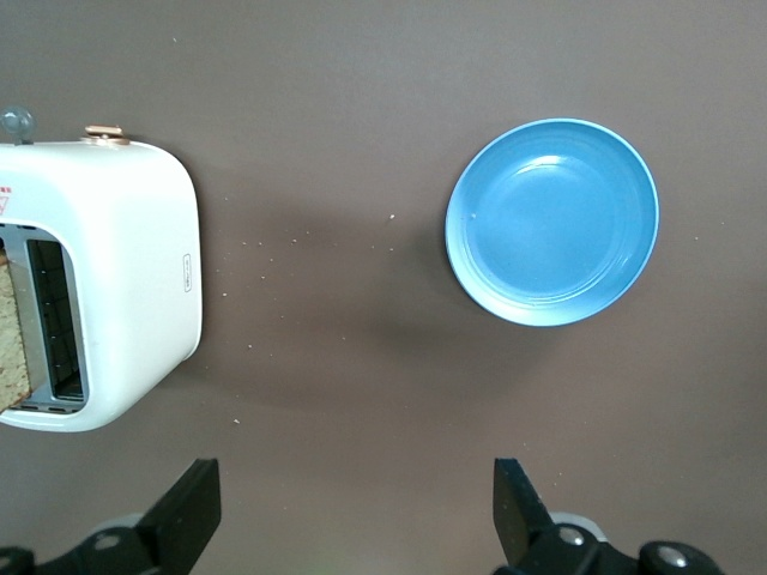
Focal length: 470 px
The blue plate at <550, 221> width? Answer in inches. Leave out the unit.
7.8
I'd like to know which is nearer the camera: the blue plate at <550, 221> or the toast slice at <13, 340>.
toast slice
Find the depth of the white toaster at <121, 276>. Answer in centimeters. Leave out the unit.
34.5
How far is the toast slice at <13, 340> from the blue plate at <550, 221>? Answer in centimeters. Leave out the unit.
46.5
